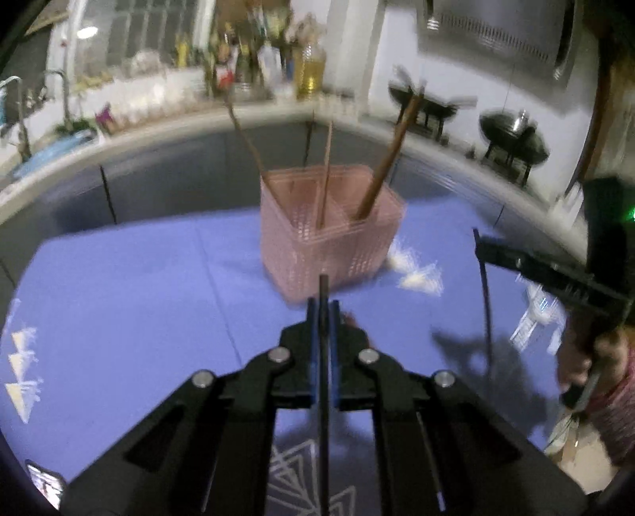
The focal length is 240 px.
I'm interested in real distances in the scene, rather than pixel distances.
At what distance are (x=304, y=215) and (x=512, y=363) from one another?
0.384 m

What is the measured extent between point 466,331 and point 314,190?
0.950ft

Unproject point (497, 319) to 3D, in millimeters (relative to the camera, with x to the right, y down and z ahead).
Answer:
(296, 115, 321)

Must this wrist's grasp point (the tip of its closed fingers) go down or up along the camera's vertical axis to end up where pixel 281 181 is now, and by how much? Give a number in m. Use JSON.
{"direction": "up", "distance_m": 0.114}

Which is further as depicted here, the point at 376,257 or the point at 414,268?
the point at 414,268

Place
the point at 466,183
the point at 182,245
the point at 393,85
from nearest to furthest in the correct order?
the point at 182,245 → the point at 466,183 → the point at 393,85

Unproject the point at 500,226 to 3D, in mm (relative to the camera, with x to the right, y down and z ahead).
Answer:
(545, -76, 598)

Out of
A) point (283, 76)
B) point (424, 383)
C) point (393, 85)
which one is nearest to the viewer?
point (424, 383)

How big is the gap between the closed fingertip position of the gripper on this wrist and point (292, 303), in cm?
15.1

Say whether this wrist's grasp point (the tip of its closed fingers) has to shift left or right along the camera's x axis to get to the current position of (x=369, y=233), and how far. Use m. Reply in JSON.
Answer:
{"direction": "right", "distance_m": 0.053}

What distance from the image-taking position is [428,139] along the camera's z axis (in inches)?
28.76

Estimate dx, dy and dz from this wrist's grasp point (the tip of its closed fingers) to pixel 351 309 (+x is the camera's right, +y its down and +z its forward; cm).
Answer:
(3.7, 3.6, 15.9)

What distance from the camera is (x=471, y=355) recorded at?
0.867 feet

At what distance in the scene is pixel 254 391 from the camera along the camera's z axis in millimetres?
62

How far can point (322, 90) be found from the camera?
104.3 cm

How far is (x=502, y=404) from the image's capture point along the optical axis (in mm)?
206

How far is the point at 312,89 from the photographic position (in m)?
0.974

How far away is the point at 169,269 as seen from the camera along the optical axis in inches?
10.85

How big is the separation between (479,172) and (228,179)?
2.496 feet

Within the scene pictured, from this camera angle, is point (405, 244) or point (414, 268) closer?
point (414, 268)

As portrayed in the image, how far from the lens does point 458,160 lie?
2.010 ft

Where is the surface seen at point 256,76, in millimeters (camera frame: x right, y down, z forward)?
(-293, -787, 867)

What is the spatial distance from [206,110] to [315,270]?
631 mm

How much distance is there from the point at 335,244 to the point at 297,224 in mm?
95

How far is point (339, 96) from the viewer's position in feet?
3.377

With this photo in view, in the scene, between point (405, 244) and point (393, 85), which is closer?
point (405, 244)

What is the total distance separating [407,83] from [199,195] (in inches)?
28.58
